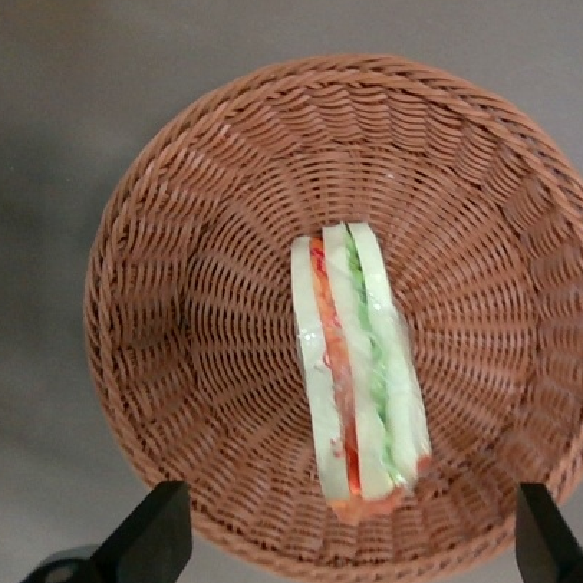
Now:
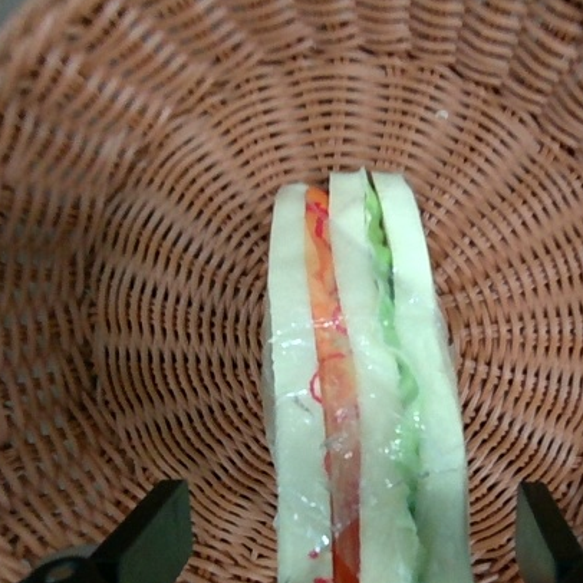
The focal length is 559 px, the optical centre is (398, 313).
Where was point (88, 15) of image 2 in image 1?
[169, 161]
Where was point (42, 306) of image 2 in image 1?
[159, 333]
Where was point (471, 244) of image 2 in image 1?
[419, 258]
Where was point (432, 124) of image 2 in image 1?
[384, 184]
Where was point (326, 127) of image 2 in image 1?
[317, 195]
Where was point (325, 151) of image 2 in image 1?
[318, 212]
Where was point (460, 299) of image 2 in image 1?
[416, 293]
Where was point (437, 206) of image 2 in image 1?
[394, 235]
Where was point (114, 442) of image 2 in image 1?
[213, 414]
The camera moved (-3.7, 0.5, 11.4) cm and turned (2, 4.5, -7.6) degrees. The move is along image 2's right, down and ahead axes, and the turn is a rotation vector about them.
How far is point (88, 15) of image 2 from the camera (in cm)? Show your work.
Match in image 1: (169, 161)
Lens distortion: small
Corrected for the turn = (169, 161) rotated by (-2, -4.5, 7.6) degrees = (140, 144)
Shift in y = 144 - 15 = 129 px
Pixels from centre = 144 - 313 = -169 px
Depth = (focal length · move down - pixels from centre · move ahead) / shift = (559 · 0.5 - (-169) · 11.4) / 129 = (279.5 - (-1926.6)) / 129 = 2206.1 / 129 = 17.1 cm
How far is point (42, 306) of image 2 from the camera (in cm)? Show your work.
Match in image 1: (159, 333)
Lens distortion: small
Corrected for the turn = (159, 333) rotated by (-2, -4.5, 7.6) degrees = (103, 318)
Shift in x = 103 - 42 = 61 px
Pixels from centre = 103 - 398 = -295 px
Depth = (focal length · move right - pixels from centre · move ahead) / shift = (559 · (-3.7) - (-295) · 11.4) / 61 = (-2068.3 - (-3363)) / 61 = 1294.7 / 61 = 21.2 cm
